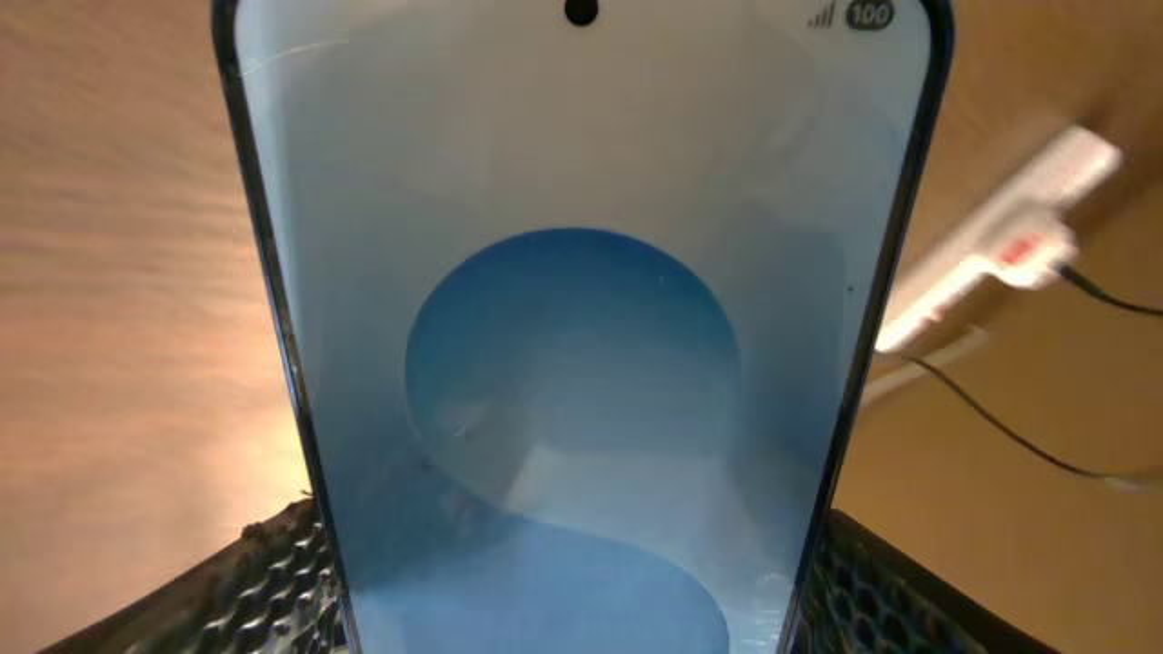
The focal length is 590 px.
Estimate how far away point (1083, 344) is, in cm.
68.0
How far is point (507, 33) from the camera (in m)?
0.06
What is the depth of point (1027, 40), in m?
0.28
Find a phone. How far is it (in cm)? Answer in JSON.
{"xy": [584, 188], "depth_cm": 6.8}
